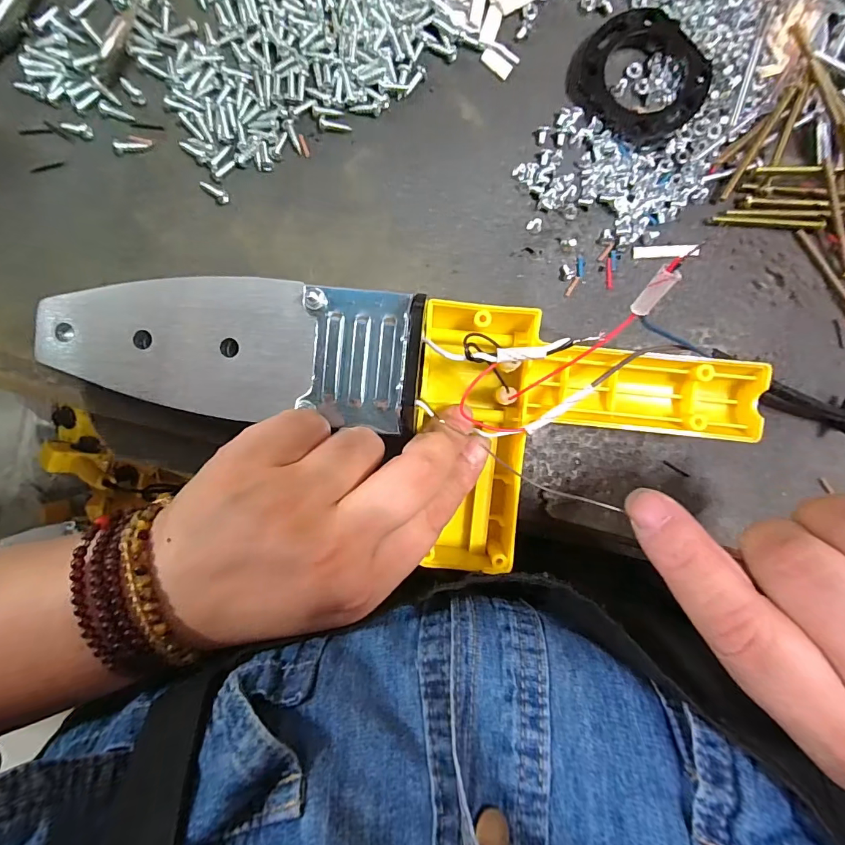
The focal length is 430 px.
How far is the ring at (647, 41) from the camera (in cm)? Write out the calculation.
Opposite edges: (589, 35), (693, 117)
Actual size ≈ 6.0 cm
Size in the image = √((693 - 589)² + (117 - 35)²) = 132 px
Depth = focal length · actual size / size in the image = 430 · 6.0 / 132 = 19.5 cm
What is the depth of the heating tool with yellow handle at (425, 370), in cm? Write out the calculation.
Opposite edges: (32, 347), (764, 435)
Actual size ≈ 31.6 cm
Size in the image = √((764 - 32)² + (435 - 347)²) = 737 px
Depth = focal length · actual size / size in the image = 430 · 31.6 / 737 = 18.4 cm
